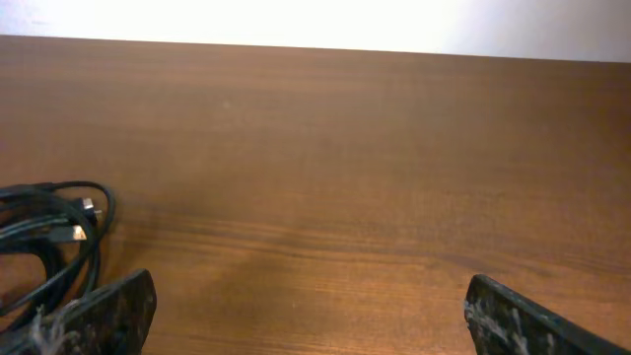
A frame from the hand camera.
farther from camera: pixel column 295, row 163 or pixel column 130, row 306? Tell me briefly.
That's pixel column 295, row 163.
For this image, determine the depth of pixel column 207, row 196. Tell me briefly.
Estimated at 32.3 centimeters.
pixel column 628, row 177 further from lens than pixel column 507, row 291
(Y/N)
Y
Is it pixel column 489, row 205 or pixel column 93, row 307 that's farther from the camera? Tell me briefly.
Pixel column 489, row 205 is more distant.
What is the Euclidean distance between pixel column 207, row 196 and pixel column 489, row 205? Tell me briefly.
The distance is about 28.3 centimeters.
Let me check the distance from pixel column 130, row 306 to pixel column 507, row 291. Tell me briefly.
9.6 centimeters or so.
Compute the norm of the vector from pixel column 93, row 307 to pixel column 295, row 163. Tell me briefly.
Estimated: 29.3 centimeters.
